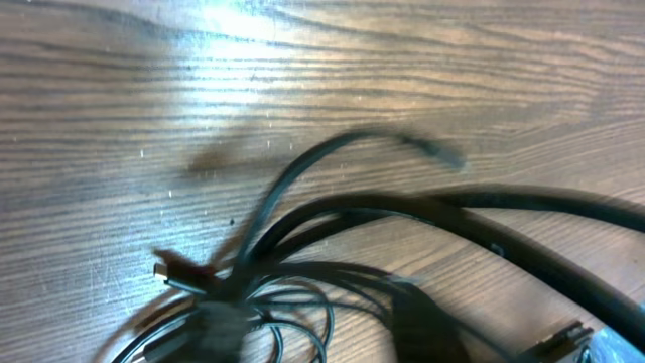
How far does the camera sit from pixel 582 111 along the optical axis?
29.7 cm

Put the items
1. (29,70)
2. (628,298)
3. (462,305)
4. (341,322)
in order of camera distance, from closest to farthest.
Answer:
(29,70) → (341,322) → (462,305) → (628,298)

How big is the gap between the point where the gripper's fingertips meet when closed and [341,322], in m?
0.161

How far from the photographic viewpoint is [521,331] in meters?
0.392

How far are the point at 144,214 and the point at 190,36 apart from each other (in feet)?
0.276

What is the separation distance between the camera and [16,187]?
0.130 meters

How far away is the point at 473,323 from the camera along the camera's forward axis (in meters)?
0.331

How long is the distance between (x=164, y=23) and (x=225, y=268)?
125mm

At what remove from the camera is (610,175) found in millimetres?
366

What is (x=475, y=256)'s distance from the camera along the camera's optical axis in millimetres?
295

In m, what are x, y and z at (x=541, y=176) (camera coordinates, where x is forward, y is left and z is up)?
(0.302, -0.203, 0.005)

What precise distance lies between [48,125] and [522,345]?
50.9 centimetres

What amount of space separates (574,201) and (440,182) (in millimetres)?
212

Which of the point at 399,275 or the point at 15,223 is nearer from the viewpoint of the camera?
the point at 15,223

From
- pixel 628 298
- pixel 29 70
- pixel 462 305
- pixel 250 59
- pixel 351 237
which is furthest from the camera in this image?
pixel 628 298

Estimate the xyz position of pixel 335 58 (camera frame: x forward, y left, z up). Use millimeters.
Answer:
(173, -6, 65)

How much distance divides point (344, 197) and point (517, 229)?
0.680 ft

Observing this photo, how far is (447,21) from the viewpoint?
0.651 ft

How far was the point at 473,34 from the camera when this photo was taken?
0.210 m

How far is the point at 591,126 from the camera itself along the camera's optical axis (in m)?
0.313

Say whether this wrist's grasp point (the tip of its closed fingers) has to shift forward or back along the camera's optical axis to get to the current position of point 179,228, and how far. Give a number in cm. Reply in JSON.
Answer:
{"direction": "forward", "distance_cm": 7.0}

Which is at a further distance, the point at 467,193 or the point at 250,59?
the point at 467,193

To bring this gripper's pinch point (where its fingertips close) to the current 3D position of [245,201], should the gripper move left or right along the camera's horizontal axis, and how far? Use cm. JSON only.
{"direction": "left", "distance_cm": 4.1}

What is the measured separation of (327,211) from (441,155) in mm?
95

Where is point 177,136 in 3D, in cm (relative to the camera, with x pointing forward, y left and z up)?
(15.1, 6.7, 2.1)

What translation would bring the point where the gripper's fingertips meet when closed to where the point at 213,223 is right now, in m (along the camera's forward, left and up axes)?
(0.077, 0.057, 0.012)

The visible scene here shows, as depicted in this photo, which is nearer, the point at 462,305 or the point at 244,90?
the point at 244,90
